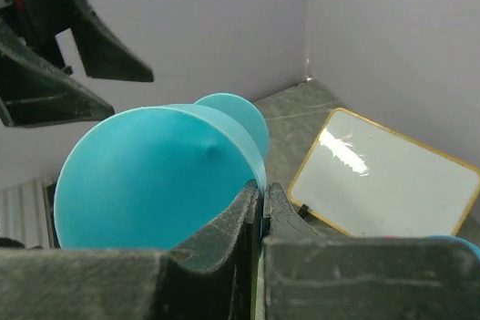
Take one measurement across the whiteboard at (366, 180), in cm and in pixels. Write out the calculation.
Actual span ≈ 29.8 cm
Endpoints: (308, 154), (461, 223)
Span in pixels = √((461 - 308)² + (223 - 154)²) = 168 px
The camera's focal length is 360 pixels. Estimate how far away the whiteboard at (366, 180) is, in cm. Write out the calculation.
Distance = focal length × actual span / span in pixels = 360 × 29.8 / 168 = 63.9 cm
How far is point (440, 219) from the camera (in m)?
0.60
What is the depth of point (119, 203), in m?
0.15
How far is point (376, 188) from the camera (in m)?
0.66
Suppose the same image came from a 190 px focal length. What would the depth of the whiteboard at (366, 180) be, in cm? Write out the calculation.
Distance = focal length × actual span / span in pixels = 190 × 29.8 / 168 = 33.7 cm
